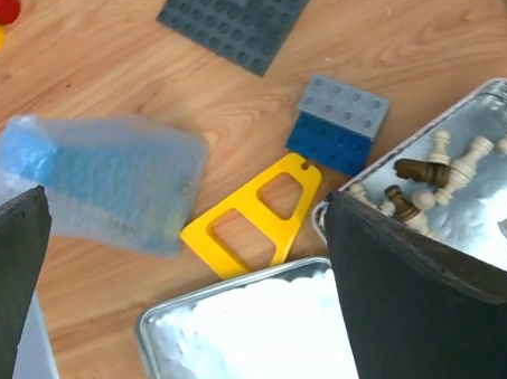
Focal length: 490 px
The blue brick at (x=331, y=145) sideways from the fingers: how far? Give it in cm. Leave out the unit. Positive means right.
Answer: 11.5
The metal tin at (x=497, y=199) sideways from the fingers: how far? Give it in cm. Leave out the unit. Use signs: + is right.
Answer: 23.1
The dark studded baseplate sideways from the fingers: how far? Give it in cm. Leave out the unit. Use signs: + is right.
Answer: 4.9
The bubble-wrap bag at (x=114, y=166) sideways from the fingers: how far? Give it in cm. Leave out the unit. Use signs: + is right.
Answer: -5.0
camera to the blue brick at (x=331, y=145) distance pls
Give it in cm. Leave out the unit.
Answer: 39.3
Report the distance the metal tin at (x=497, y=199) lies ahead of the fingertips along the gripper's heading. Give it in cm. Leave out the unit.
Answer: 11.4
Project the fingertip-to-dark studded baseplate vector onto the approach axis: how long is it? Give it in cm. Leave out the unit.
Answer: 28.5
